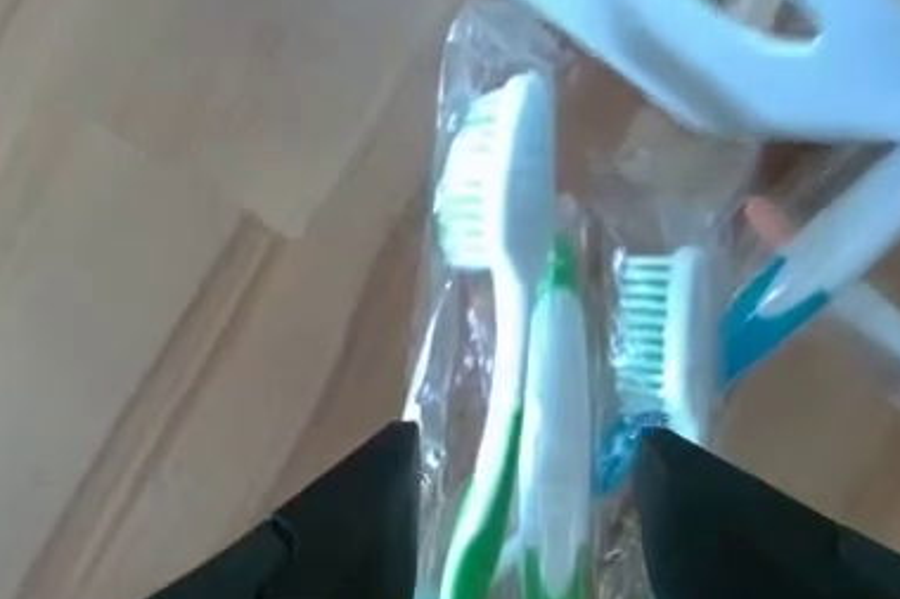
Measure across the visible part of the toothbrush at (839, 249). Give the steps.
True size ≈ 1.4 cm
Opposite edges: (814, 221), (862, 274)
Apparent size = √((862 - 814)² + (274 - 221)²) = 72 px
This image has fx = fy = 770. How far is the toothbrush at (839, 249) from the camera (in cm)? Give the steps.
Depth = focal length × true size / apparent size = 770 × 1.4 / 72 = 15.0 cm
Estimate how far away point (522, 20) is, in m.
0.15
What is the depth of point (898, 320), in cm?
15.9
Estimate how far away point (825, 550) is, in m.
0.07
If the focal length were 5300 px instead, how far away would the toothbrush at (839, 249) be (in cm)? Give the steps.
Depth = focal length × true size / apparent size = 5300 × 1.4 / 72 = 103.1 cm
